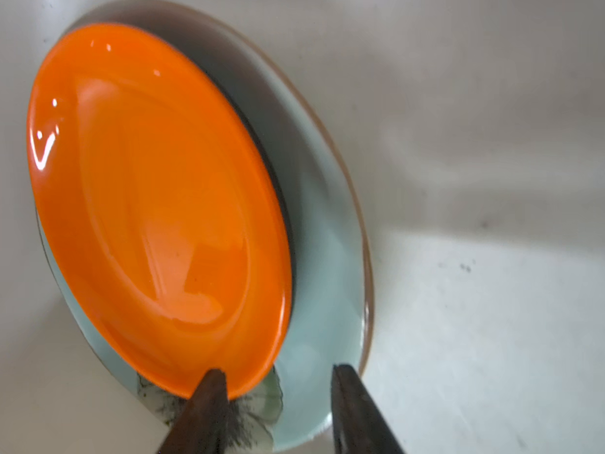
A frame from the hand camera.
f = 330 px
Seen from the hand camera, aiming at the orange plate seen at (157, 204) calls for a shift up.
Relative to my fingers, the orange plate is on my left.
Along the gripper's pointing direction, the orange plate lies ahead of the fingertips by 68 mm.
